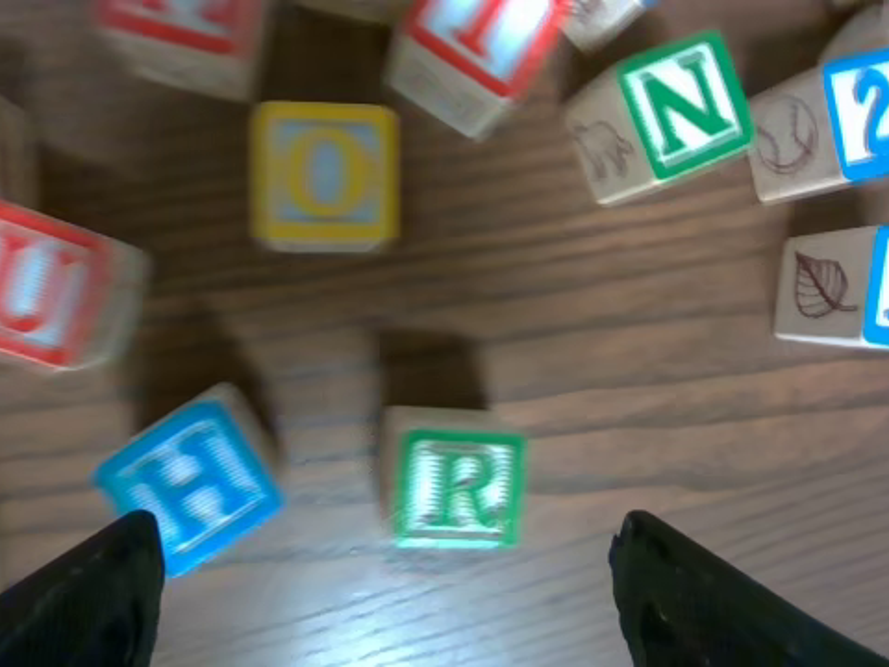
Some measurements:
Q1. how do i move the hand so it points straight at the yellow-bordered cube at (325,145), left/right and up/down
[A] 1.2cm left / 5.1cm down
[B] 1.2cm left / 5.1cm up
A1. B

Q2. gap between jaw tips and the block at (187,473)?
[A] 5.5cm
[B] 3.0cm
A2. A

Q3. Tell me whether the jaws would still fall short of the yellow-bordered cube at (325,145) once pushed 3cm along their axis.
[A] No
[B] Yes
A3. B

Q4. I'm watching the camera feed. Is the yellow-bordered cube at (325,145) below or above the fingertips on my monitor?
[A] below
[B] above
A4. B

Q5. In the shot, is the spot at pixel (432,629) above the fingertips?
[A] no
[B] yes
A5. A

